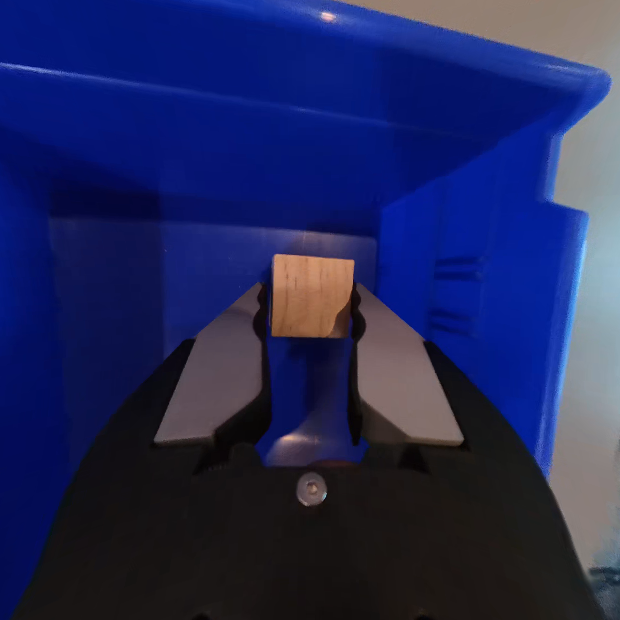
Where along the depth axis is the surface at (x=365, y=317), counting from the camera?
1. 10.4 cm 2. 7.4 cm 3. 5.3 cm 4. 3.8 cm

1. 10.4 cm

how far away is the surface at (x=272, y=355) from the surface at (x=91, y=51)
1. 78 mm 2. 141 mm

2. 141 mm

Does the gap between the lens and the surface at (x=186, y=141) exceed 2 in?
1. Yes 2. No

1. Yes

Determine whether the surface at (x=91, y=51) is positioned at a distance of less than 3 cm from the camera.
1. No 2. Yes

1. No

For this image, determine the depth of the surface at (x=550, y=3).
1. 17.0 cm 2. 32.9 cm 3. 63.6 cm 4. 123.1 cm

1. 17.0 cm

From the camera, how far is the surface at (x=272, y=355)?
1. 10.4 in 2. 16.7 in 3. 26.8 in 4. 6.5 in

4. 6.5 in

